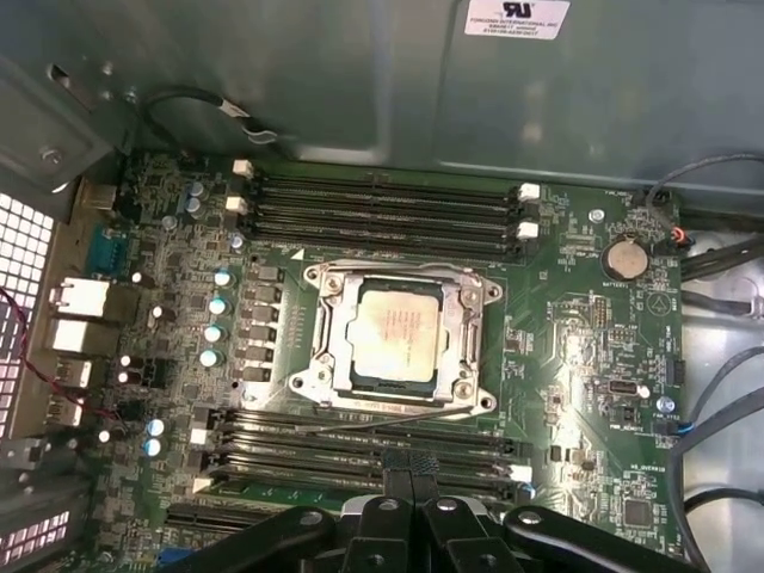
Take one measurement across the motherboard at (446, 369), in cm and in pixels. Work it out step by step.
Physical size ≈ 29.5 cm
Opposite edges: (103, 362), (682, 374)
Apparent size = √((682 - 103)² + (374 - 362)²) = 579 px
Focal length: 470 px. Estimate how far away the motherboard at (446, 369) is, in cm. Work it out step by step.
Distance from the camera = focal length × physical size / apparent size = 470 × 29.5 / 579 = 23.9 cm
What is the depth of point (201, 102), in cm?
21.8
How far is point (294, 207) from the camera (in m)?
0.26
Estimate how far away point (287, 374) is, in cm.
24.1
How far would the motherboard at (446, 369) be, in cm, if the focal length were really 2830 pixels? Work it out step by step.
Distance from the camera = focal length × physical size / apparent size = 2830 × 29.5 / 579 = 144.2 cm
